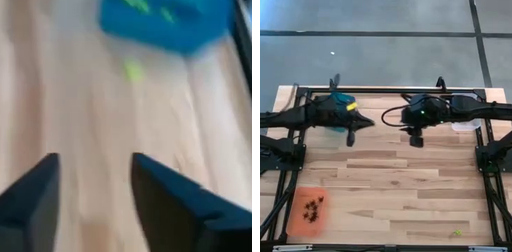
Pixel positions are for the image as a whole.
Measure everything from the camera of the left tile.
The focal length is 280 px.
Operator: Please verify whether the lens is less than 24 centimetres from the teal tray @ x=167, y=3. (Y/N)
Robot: N
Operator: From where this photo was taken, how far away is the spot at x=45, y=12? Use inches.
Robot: 16.6 inches
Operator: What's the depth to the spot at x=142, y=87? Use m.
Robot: 0.428 metres
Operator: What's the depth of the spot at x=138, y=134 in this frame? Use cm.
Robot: 39.9 centimetres
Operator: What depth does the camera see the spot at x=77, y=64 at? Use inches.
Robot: 16.1 inches
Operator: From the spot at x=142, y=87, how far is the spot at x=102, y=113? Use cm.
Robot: 7.7 centimetres
